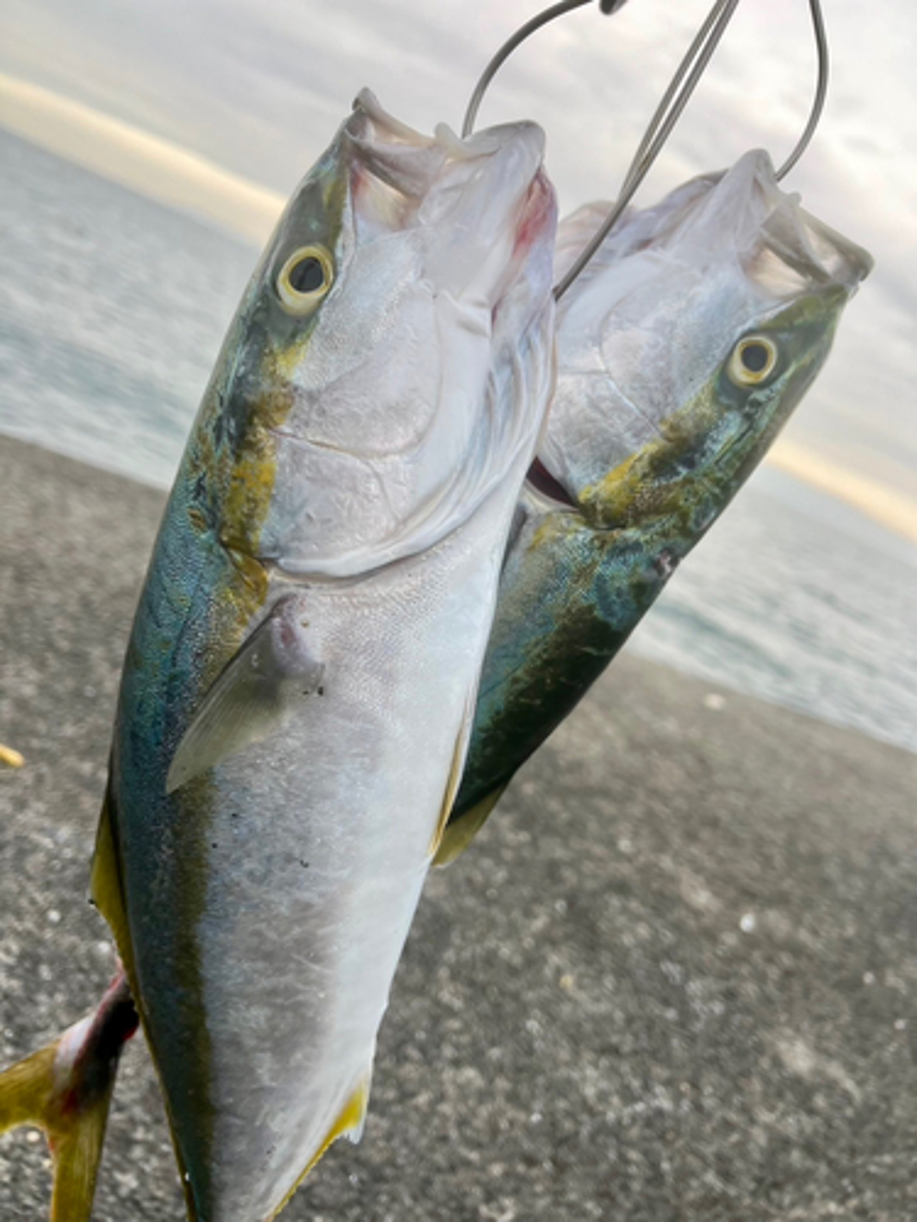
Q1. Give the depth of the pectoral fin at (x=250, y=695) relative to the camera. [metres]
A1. 0.357 m

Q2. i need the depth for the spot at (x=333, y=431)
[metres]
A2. 0.353 m

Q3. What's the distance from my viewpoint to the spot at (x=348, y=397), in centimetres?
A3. 35.0 cm

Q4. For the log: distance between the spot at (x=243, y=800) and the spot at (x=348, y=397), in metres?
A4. 0.096 m

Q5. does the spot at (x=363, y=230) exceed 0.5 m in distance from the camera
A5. No

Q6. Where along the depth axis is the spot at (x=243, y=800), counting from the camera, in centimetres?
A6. 37.1 cm

